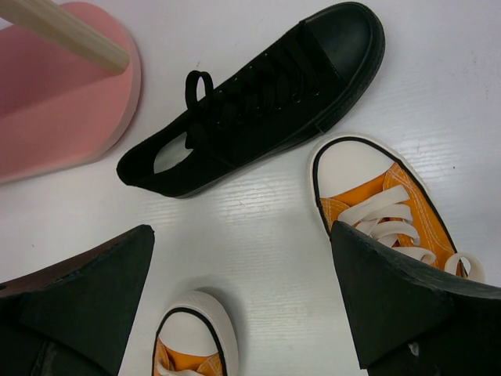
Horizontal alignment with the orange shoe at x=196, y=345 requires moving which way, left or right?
I'm going with left.
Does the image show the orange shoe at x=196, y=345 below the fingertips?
Yes.
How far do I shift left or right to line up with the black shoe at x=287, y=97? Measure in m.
Should be 0.035 metres right.
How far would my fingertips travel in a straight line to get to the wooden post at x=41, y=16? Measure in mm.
Something like 228 millimetres.
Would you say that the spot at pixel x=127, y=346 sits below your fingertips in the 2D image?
Yes.
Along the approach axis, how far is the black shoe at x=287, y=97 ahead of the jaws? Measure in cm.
About 13.6 centimetres.
